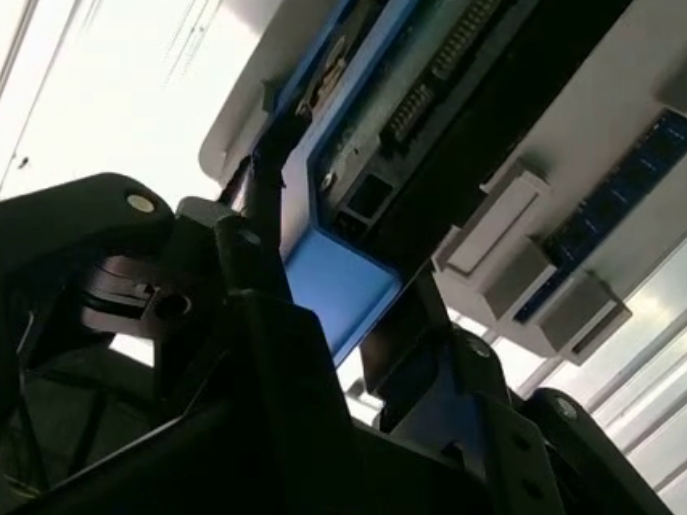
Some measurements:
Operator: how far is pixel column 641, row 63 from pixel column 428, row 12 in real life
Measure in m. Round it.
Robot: 0.17
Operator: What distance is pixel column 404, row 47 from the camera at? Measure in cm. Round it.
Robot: 13
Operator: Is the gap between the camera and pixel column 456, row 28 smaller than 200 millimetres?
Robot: yes
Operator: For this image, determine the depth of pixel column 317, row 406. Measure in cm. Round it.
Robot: 8
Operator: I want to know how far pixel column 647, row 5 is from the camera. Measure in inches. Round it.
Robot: 10
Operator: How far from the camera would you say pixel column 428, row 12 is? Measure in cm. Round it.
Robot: 13
